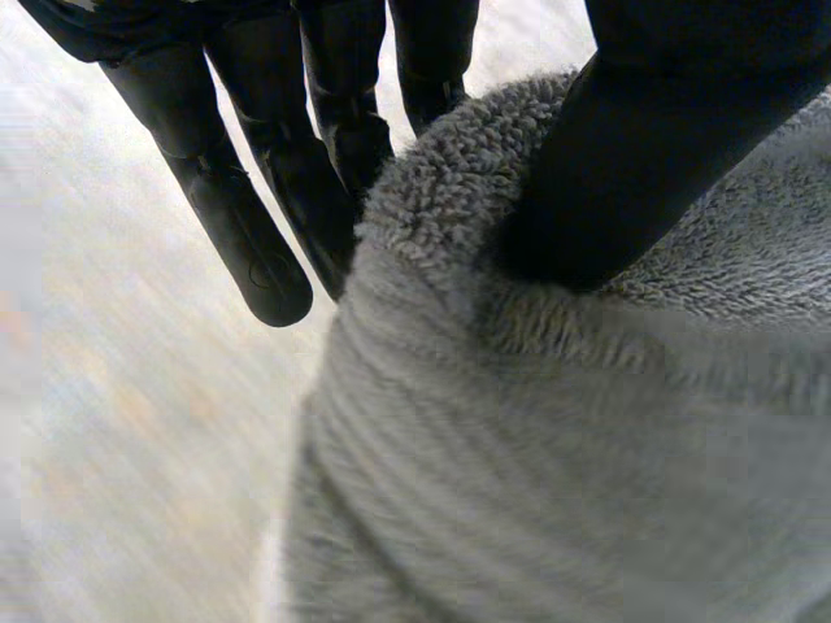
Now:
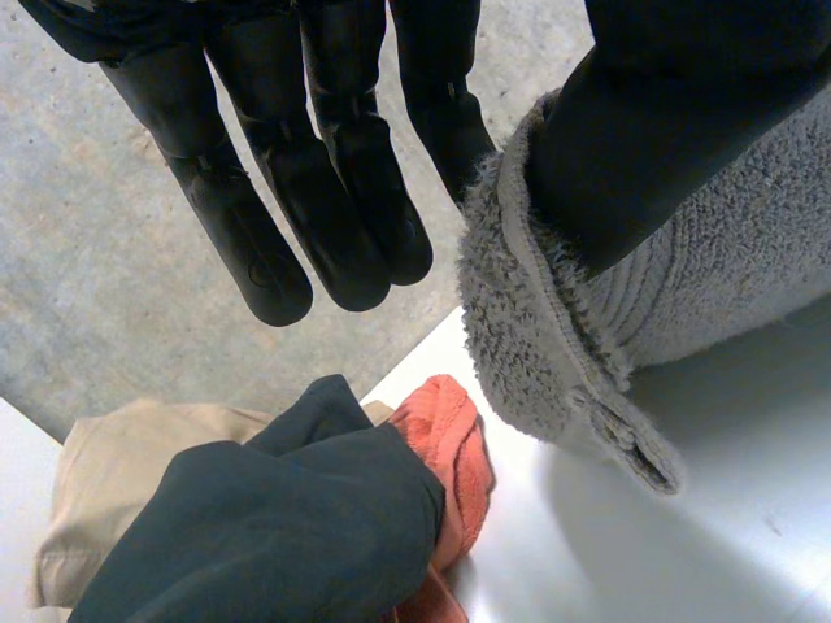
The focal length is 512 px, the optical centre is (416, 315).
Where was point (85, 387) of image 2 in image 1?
out of view
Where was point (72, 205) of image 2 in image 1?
[101, 469]
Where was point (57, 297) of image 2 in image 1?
[48, 586]
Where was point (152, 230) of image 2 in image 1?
[186, 504]
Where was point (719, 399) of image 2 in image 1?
out of view
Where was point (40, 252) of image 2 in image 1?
[47, 525]
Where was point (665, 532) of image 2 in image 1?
out of view
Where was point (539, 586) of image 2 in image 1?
out of view
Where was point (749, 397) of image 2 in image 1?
out of view
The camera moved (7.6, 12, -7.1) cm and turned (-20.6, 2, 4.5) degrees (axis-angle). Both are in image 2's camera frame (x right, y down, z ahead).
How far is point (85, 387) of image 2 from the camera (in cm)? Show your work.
Same point in image 1: out of view, so can't triangulate
Estimated depth ≈ 61.2 cm
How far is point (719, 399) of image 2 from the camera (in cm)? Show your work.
Same point in image 1: out of view, so can't triangulate
Estimated depth ≈ 24.7 cm
